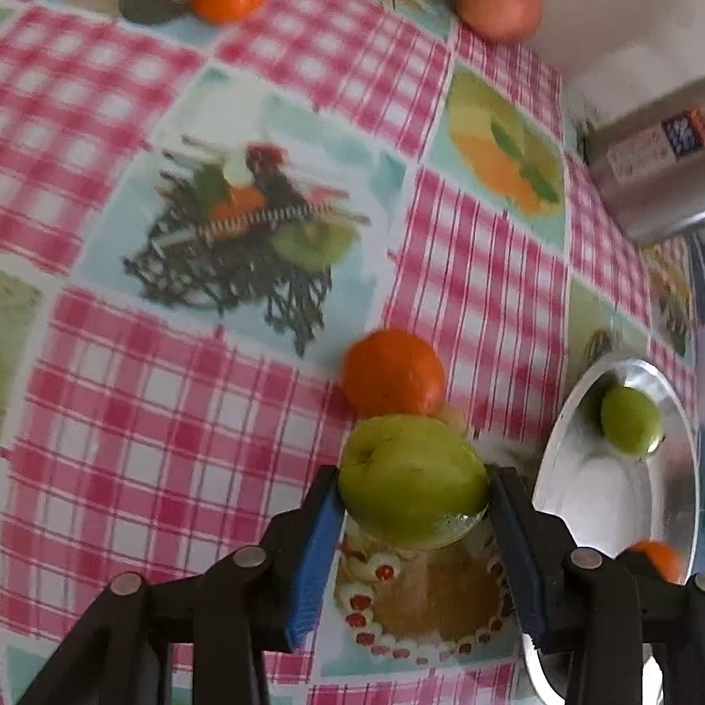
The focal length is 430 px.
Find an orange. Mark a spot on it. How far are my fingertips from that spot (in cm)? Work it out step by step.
Where the fingertips would meet: at (411, 475), depth ≈ 13.1 cm
Orange: at (391, 372), depth ≈ 14.2 cm
Forward = object depth − fingertip depth = 14.2 − 13.1 = 1.1 cm
Right of the fingertips ≈ -0.7 cm
Down from the fingertips ≈ -3.2 cm
Total distance = √(forward² + right² + down²) = √(1.1² + (-0.7)² + (-3.2)²) = 3.5 cm
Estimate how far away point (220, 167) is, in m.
0.145
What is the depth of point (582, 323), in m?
0.263
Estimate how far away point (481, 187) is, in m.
0.227
